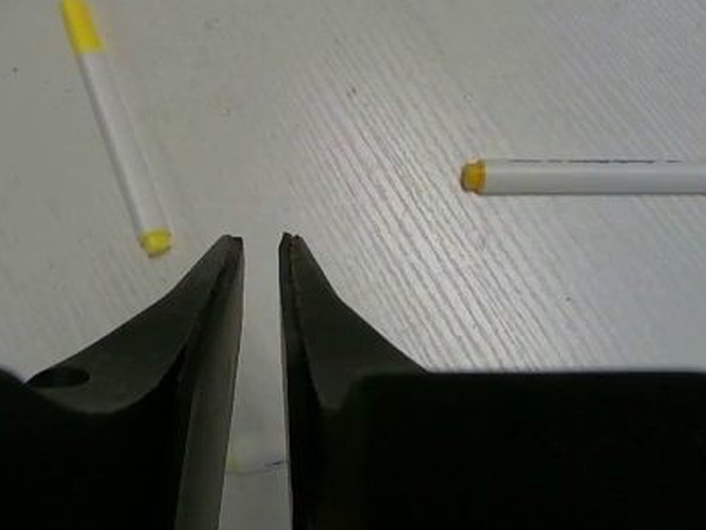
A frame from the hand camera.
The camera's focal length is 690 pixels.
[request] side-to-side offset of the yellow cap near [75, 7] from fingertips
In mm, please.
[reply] I'd say 91 millimeters to the left.
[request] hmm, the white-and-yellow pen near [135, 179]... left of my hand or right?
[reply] Confirmed: left.
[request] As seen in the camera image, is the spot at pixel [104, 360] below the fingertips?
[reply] Yes.
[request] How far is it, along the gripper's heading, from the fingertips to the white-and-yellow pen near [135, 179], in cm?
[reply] Roughly 9.9 centimeters ahead of the tips.
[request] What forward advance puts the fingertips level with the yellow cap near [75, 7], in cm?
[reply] 17.1 centimeters from the fingertips.
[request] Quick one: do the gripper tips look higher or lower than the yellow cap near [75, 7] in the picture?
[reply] The gripper tips are lower in the picture.
